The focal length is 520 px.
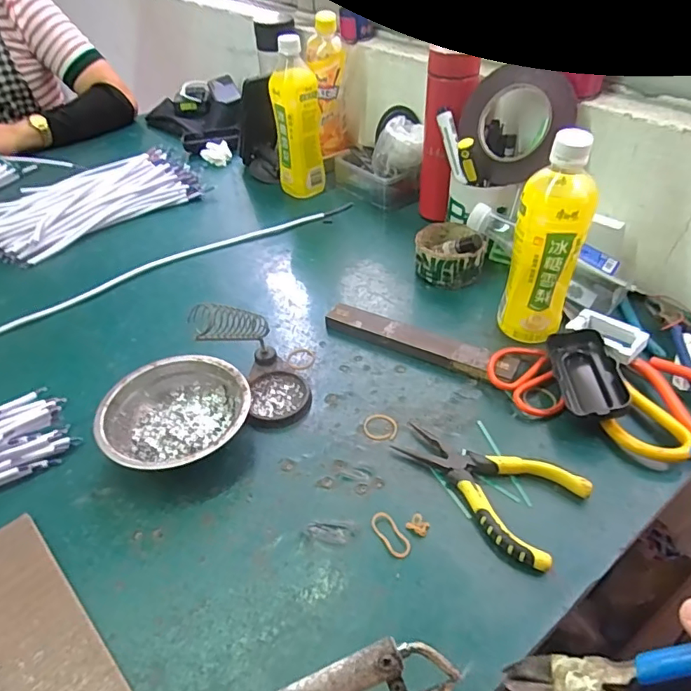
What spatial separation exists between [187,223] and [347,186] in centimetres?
24.6

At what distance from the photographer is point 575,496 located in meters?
0.410

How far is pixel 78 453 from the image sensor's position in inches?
17.95

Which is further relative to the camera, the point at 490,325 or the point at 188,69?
the point at 188,69

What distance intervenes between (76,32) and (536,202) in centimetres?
98.2

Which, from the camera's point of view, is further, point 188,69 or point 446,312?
point 188,69

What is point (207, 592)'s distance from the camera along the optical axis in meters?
0.362

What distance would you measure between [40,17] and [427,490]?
42.48 inches

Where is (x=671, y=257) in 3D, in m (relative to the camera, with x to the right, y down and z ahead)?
(0.348, -0.094, 0.555)

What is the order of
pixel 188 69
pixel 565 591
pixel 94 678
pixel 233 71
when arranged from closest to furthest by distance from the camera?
pixel 94 678
pixel 565 591
pixel 233 71
pixel 188 69

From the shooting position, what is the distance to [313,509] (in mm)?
409

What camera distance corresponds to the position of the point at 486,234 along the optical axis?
616 millimetres

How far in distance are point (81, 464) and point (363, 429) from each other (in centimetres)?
24.6

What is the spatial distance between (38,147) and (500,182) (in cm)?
81.7

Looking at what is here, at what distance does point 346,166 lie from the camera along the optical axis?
79.4 centimetres

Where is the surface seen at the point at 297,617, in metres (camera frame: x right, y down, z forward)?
(-0.032, 0.183, 0.350)

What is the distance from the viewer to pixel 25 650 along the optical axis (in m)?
0.333

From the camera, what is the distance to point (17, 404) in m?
0.471

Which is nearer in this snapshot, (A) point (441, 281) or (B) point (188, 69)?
(A) point (441, 281)

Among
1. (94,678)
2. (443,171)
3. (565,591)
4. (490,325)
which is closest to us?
(94,678)

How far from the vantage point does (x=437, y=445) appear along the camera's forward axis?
44.3 centimetres

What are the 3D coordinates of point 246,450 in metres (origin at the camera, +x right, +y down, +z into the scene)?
(-0.086, 0.091, 0.453)

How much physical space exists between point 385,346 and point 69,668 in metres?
0.367
